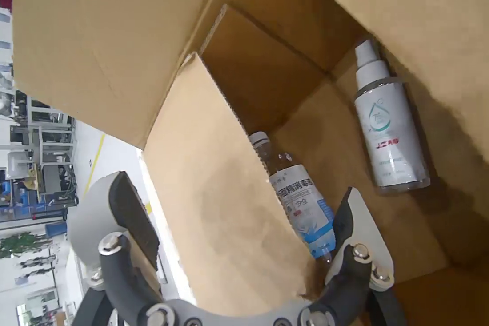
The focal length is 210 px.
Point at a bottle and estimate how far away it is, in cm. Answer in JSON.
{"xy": [381, 103], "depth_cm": 17.3}
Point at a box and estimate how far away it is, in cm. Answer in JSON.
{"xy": [144, 46], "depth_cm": 15.6}
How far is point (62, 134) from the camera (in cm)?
416.0
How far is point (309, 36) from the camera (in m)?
0.180
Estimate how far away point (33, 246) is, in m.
4.594
